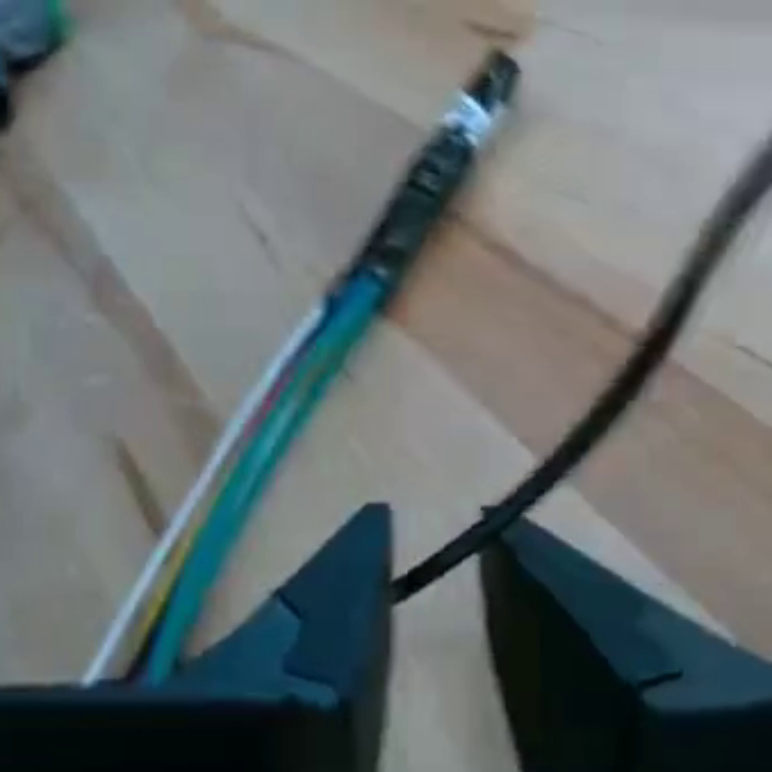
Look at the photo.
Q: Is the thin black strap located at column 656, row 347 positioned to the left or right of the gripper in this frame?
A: right
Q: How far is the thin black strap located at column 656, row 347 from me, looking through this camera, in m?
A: around 0.135 m
